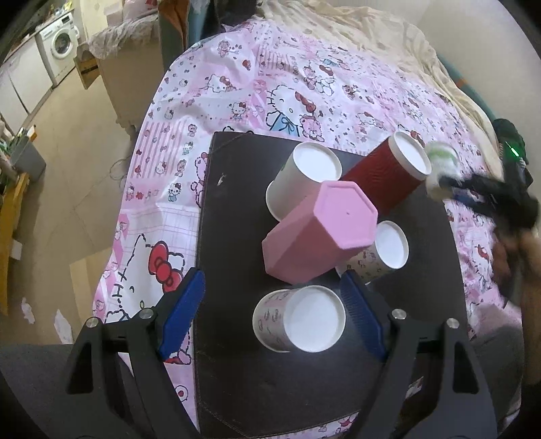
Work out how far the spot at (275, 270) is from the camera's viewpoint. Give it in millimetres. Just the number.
195

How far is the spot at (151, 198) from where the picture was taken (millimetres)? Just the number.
229

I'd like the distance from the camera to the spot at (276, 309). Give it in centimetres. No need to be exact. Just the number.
15

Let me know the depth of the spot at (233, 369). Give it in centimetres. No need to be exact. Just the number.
16

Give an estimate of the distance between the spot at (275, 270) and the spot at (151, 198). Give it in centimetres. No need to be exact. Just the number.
17

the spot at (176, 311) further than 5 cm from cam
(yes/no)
yes

